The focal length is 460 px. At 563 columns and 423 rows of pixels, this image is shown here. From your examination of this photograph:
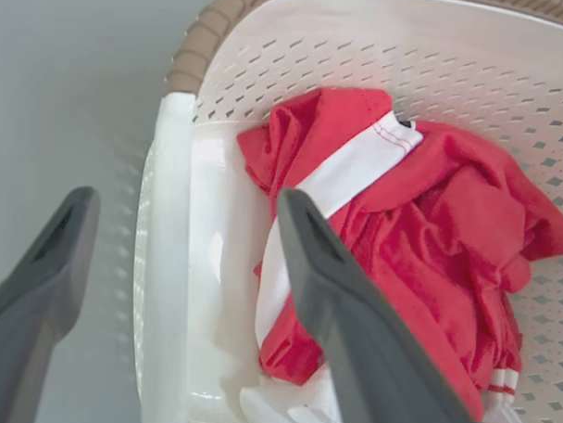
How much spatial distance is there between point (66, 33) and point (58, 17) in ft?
0.039

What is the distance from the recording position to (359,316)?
8.0 cm

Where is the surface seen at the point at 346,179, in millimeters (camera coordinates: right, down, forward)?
(28, -15, 215)

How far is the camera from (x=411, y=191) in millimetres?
228

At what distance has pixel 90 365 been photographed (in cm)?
23.5

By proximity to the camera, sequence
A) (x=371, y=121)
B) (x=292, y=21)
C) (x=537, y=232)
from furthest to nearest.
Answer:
(x=537, y=232) > (x=371, y=121) > (x=292, y=21)

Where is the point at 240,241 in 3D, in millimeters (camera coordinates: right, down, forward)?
(-22, 16, 244)

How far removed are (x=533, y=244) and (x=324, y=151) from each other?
0.469 ft

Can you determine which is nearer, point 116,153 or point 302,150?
point 302,150

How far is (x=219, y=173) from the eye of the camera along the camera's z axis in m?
0.239

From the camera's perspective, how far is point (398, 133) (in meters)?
0.231

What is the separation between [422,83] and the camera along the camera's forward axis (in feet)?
0.762

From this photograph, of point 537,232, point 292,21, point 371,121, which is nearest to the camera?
point 292,21

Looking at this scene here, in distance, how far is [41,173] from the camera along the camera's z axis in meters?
0.246

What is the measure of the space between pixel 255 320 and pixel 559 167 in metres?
0.181

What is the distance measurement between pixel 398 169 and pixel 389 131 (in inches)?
0.73

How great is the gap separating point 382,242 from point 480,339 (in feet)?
0.230

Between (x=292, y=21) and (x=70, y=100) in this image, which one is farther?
(x=70, y=100)

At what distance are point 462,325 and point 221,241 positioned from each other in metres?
0.117

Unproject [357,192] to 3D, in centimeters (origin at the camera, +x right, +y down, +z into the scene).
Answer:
(3.3, -0.9, 21.6)

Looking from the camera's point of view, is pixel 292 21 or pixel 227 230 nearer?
pixel 292 21

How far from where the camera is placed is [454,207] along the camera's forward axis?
23.5 cm

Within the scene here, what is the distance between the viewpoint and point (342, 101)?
217 millimetres
